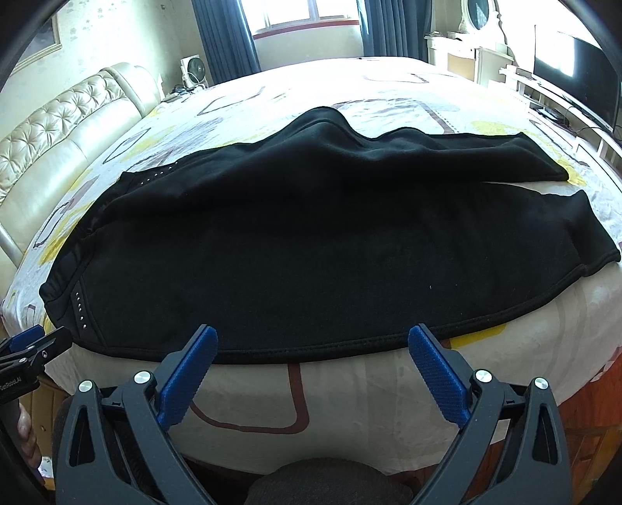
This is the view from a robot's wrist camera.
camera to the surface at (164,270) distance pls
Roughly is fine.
200 mm.

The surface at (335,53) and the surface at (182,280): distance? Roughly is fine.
I'd say 3170 mm.

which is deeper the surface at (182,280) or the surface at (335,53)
The surface at (335,53) is the farther one.

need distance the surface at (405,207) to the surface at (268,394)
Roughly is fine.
About 185 mm, straight-line.

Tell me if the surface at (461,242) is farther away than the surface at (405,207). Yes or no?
no

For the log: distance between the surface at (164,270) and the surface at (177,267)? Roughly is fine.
About 17 mm, straight-line.

